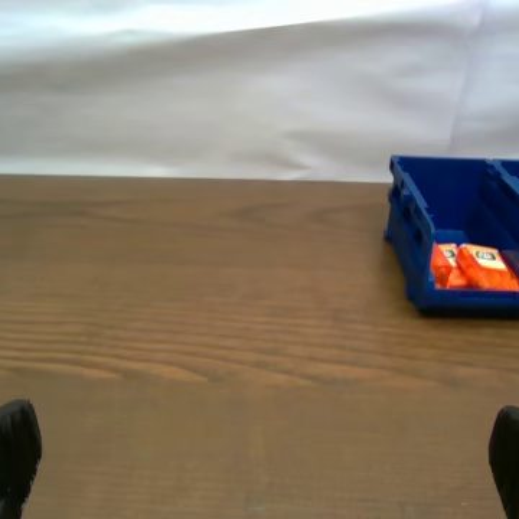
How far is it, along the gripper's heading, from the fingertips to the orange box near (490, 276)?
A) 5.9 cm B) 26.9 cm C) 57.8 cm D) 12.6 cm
B
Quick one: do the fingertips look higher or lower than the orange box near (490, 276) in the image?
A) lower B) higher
A
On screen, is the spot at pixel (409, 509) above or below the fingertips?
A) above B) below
B
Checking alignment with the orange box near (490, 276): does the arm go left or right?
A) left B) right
B
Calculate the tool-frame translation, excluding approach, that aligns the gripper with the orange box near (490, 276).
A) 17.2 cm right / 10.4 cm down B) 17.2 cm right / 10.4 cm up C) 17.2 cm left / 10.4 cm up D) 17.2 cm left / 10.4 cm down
A
